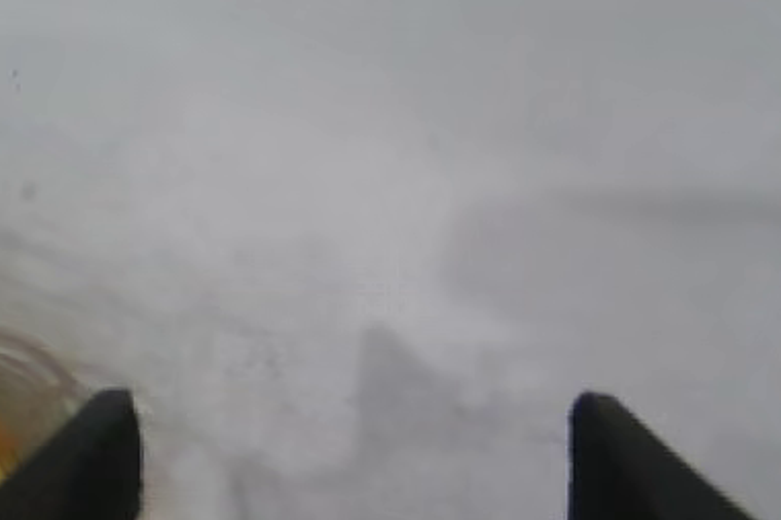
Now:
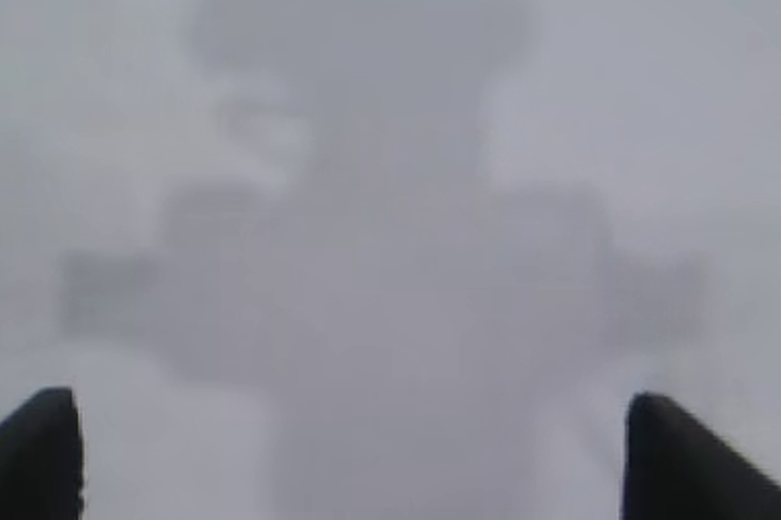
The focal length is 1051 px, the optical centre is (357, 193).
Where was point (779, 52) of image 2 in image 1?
out of view
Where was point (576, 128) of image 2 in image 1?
out of view
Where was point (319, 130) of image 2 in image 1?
out of view
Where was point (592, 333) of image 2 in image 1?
out of view
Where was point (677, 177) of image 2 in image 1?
out of view
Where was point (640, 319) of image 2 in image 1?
out of view
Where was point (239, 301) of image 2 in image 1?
out of view
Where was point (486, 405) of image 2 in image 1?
out of view
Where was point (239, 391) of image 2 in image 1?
out of view
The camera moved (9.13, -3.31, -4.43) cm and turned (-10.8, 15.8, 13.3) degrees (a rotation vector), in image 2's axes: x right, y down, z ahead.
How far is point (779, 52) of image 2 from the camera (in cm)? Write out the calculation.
In image 1: out of view, so can't triangulate
Depth ≈ 28.7 cm
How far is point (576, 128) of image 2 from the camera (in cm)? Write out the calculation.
In image 1: out of view, so can't triangulate
Depth ≈ 29.3 cm
